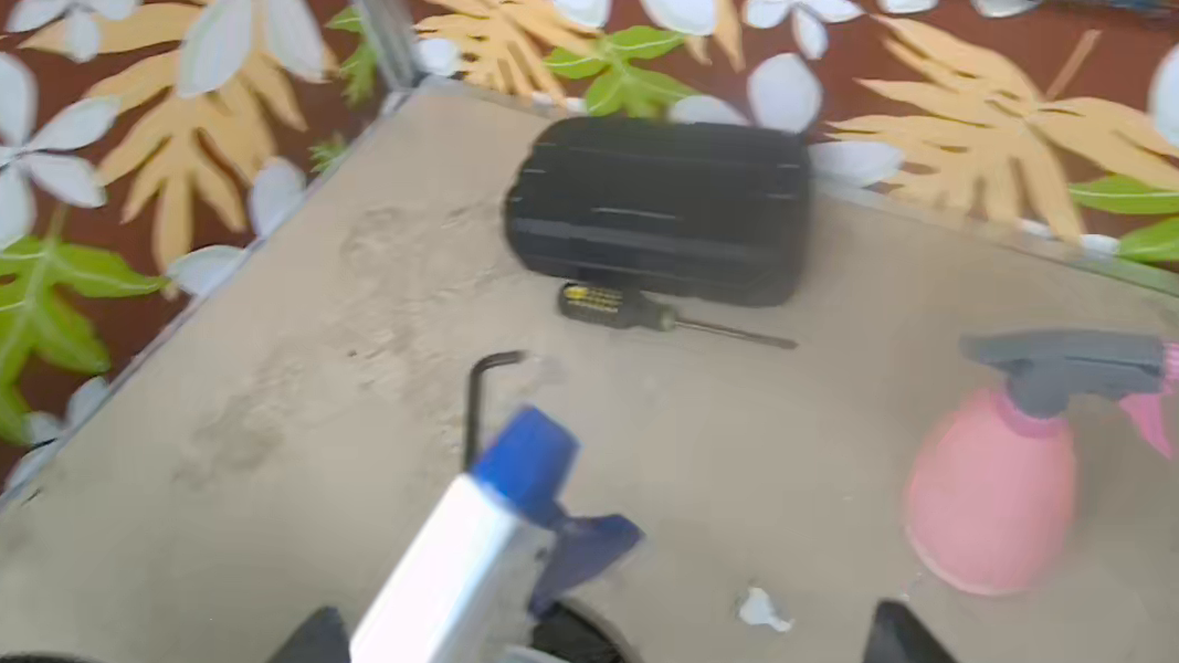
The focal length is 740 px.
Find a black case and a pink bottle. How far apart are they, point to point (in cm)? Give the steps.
Black case: pixel (674, 209), depth: about 58.5 cm
Pink bottle: pixel (991, 490), depth: about 38.5 cm
Offset in the image plane: about 20.0 cm
Depth offset = 58.5 - 38.5 = 20.0 cm
Straight-line distance = sqrt(offset in the image plane^2 + depth offset^2) = sqrt(20.0^2 + 20.0^2) = 28.3 cm
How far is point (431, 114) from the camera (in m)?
0.843
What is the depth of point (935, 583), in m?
0.450
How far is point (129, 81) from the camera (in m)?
0.656
